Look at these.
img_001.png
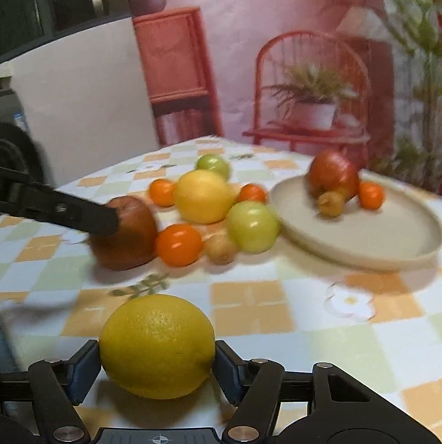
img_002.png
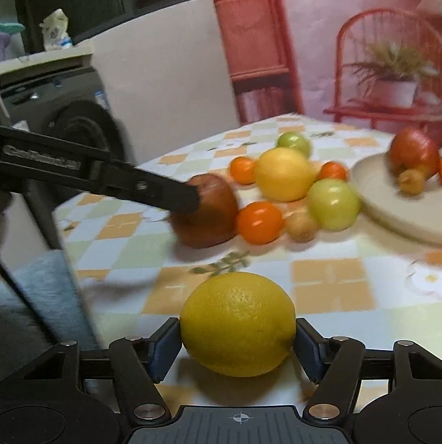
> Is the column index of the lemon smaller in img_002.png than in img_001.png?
no
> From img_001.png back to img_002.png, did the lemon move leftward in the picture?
no
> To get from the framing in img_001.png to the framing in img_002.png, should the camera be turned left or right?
left
